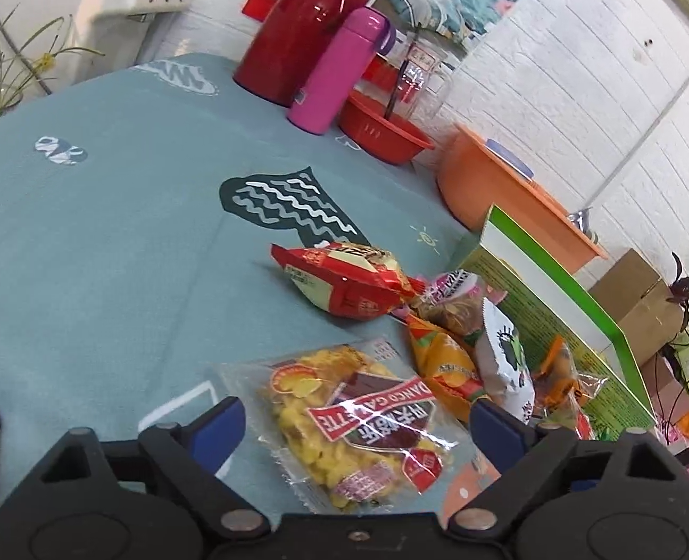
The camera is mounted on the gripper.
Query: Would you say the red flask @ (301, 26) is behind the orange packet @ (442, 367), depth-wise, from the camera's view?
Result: yes
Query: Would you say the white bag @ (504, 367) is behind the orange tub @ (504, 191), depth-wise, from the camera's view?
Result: no
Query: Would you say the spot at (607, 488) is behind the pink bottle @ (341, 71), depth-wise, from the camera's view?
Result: no
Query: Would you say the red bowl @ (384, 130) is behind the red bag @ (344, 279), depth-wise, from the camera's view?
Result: yes
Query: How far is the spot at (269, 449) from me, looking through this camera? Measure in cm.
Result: 15.1 cm
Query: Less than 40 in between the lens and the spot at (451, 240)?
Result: yes
